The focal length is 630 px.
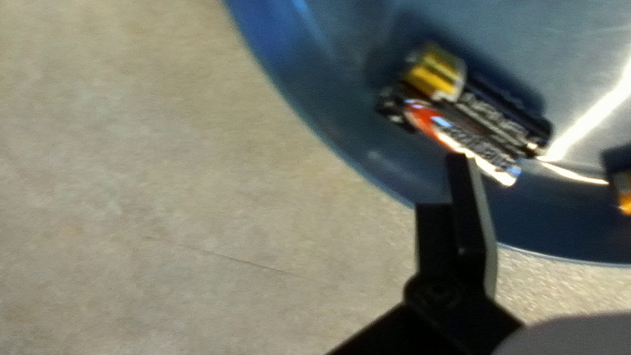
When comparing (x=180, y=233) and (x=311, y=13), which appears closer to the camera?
(x=311, y=13)

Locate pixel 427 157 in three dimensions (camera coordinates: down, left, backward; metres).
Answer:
(-0.007, -0.036, -0.195)

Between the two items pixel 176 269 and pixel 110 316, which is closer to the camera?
pixel 176 269

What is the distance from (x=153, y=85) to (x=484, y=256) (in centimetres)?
13.2

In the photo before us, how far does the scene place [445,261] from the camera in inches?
4.54

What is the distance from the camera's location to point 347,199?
0.225 meters

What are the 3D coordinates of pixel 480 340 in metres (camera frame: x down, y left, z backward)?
(0.025, -0.025, -0.094)

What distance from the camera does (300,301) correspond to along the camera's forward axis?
266 mm

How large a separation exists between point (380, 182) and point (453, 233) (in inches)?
2.63

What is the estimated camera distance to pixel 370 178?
7.26 inches

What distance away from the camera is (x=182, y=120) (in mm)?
211

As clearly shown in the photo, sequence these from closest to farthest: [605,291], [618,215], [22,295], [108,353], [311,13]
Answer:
[311,13], [618,215], [605,291], [22,295], [108,353]

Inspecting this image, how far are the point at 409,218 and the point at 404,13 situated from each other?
0.275 feet

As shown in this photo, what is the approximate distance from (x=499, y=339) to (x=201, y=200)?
15.8cm

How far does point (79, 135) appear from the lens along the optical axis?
0.727 feet

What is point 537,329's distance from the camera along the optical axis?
78mm

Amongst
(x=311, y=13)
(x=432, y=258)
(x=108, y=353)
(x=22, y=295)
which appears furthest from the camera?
(x=108, y=353)

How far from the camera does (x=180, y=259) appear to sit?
257 mm

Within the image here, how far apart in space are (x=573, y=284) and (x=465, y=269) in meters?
0.155

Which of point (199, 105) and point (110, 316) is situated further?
point (110, 316)

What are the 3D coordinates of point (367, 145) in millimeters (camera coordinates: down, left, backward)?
(-10, -16, -186)

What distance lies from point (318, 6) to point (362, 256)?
0.353 ft

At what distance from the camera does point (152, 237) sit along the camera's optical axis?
251mm
